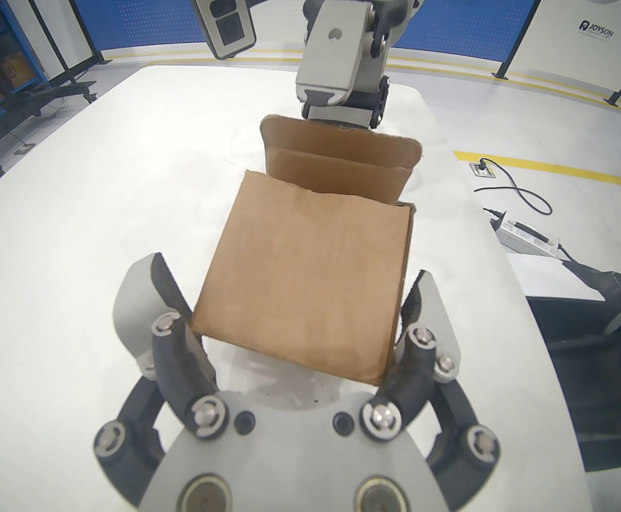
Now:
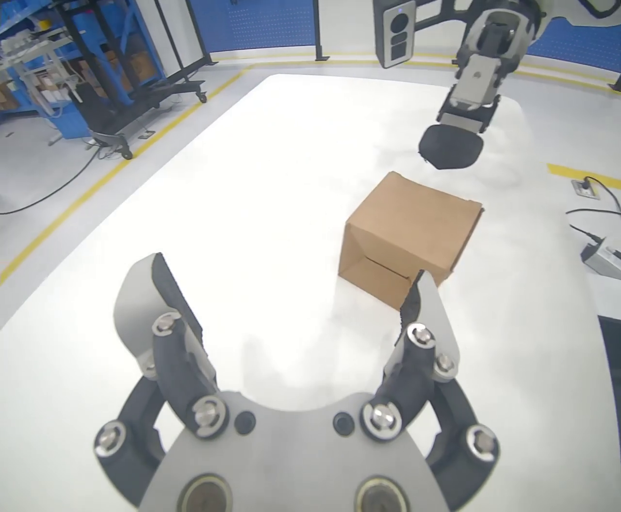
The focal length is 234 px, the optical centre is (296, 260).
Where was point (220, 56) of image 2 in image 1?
[114, 54]
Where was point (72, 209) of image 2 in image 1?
out of view
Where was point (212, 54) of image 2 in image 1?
[104, 52]
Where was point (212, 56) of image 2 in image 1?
[104, 55]
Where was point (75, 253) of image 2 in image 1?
out of view
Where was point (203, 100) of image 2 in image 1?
[93, 102]
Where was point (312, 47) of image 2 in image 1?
hidden
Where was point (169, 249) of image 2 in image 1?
out of view
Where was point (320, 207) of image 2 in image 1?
[193, 242]
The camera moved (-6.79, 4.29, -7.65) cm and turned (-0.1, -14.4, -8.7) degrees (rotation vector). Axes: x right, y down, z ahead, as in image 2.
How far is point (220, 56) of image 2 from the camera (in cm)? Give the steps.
In image 1: (114, 54)
Lens distortion: too large to triangulate
Depth ≈ 289.1 cm
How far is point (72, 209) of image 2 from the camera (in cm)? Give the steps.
In image 1: out of view, so can't triangulate
Depth ≈ 142.2 cm
